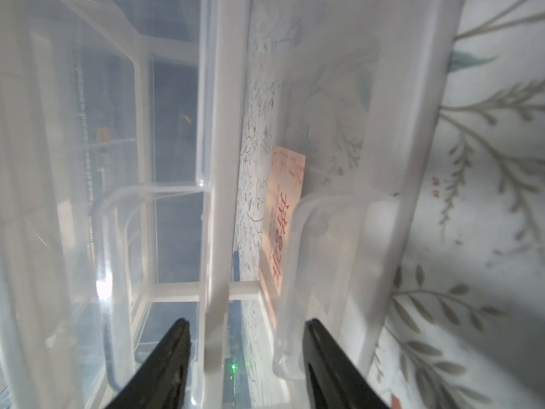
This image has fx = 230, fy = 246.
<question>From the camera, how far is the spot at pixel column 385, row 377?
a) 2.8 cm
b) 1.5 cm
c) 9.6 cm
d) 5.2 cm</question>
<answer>c</answer>
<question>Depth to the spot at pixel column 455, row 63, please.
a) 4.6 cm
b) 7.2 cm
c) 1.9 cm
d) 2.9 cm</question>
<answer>b</answer>
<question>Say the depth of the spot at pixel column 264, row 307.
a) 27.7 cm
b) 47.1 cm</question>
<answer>a</answer>
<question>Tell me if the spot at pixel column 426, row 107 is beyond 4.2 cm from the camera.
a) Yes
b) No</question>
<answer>a</answer>
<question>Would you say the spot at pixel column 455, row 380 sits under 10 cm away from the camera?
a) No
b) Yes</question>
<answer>b</answer>
